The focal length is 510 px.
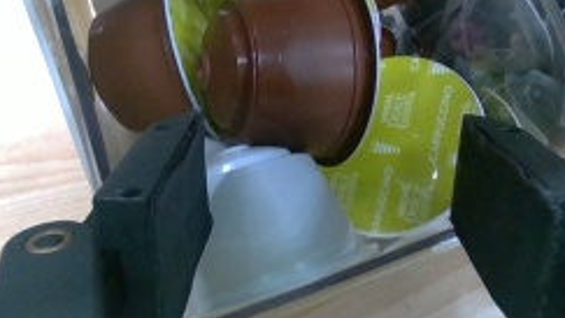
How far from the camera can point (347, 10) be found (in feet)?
0.394

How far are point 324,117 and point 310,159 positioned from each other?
0.035ft

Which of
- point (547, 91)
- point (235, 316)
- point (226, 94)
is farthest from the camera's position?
point (547, 91)

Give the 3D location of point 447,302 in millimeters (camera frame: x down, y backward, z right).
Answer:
(53, -183, 61)

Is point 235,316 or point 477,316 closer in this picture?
point 235,316

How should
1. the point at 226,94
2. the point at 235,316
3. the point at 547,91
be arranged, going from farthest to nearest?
the point at 547,91 → the point at 226,94 → the point at 235,316

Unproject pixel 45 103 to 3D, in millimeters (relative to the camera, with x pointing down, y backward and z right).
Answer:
(-26, -238, -111)

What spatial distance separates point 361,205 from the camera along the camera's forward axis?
0.453 ft

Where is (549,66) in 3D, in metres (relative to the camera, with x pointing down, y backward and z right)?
(-0.033, -0.174, 0.095)

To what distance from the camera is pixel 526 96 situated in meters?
0.171

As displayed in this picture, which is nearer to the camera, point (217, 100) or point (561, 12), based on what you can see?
point (217, 100)

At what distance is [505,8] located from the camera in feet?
0.580

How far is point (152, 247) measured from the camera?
7.1 cm

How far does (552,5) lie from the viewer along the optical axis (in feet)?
0.577

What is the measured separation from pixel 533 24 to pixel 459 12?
0.026m

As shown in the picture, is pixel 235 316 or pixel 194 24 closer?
pixel 235 316

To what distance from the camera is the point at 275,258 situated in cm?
10.3

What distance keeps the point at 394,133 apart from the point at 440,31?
0.068 meters

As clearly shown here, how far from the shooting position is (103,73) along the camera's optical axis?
0.448 feet

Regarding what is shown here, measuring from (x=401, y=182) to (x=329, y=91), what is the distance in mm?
35

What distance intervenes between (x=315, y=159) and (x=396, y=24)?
0.094 m

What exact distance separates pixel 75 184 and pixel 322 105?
13.2 centimetres

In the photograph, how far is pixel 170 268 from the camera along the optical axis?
0.078 meters
